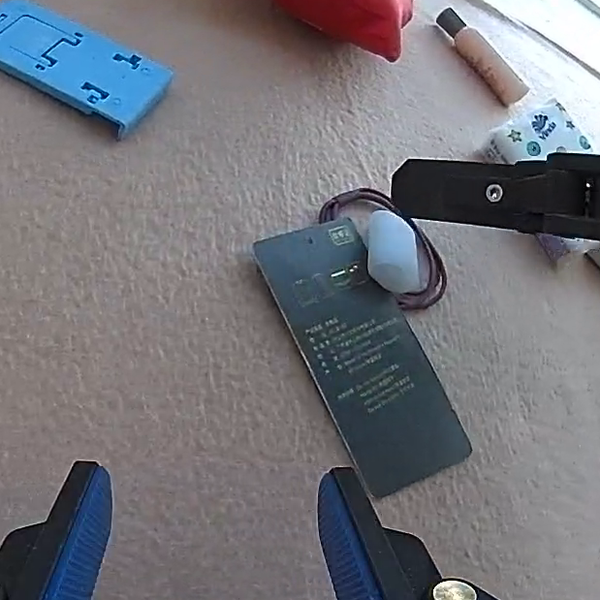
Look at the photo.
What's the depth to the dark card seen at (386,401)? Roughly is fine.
0.19 m

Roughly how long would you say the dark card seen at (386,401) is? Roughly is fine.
0.10 m

